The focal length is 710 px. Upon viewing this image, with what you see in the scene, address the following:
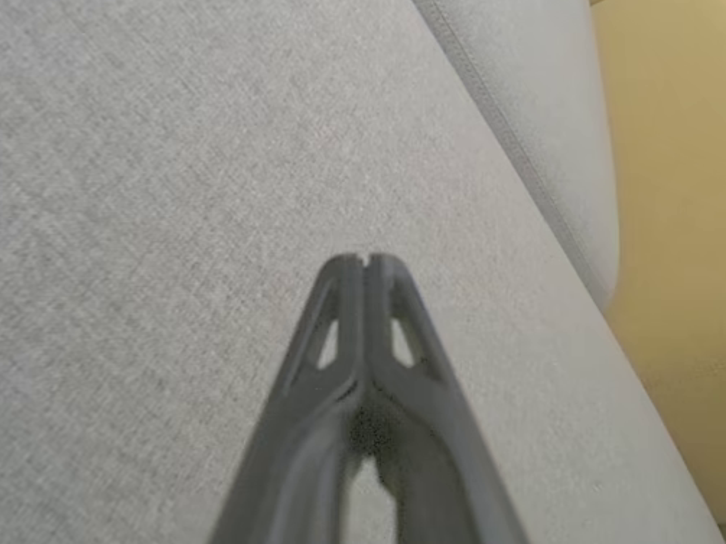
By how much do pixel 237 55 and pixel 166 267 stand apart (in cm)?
8.7

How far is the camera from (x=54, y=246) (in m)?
0.158

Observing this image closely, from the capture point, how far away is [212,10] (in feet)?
0.746

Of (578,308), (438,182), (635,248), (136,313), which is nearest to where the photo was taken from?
(136,313)

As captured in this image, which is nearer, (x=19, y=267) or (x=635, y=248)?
(x=19, y=267)

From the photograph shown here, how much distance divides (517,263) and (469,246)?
0.061 m

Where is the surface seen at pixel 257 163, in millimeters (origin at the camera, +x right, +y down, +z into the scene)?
(-33, -34, 222)

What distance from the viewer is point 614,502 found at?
39.4 cm

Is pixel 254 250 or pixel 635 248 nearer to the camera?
pixel 254 250

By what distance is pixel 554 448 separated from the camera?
13.69 inches

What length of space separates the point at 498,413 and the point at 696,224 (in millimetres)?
715

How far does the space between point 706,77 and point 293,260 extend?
113.1cm

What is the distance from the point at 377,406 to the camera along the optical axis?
0.252 ft

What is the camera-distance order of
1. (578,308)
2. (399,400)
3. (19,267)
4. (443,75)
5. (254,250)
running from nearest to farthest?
1. (399,400)
2. (19,267)
3. (254,250)
4. (443,75)
5. (578,308)

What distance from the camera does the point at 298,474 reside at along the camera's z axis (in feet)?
0.226

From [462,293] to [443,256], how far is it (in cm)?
1.9

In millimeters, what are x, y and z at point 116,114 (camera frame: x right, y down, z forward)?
(-64, -41, 181)

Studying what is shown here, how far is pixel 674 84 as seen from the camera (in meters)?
1.166

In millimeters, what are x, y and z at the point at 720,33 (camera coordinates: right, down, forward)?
(632, -420, 1208)

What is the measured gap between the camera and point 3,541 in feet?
0.452

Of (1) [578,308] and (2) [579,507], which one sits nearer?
(2) [579,507]

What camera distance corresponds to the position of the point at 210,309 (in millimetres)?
191

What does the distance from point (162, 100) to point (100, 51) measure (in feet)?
0.070
